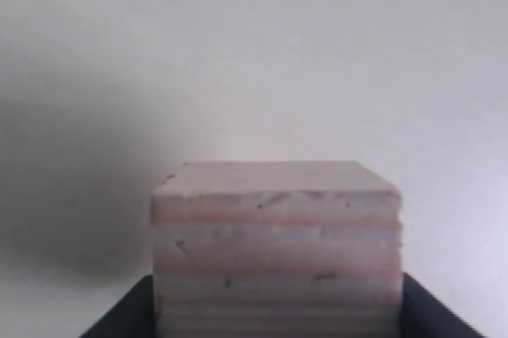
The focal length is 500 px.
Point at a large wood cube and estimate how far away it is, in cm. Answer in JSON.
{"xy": [278, 268], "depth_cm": 9.1}
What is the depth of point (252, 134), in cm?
17.1
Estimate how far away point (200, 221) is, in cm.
9.0
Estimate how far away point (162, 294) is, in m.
0.091
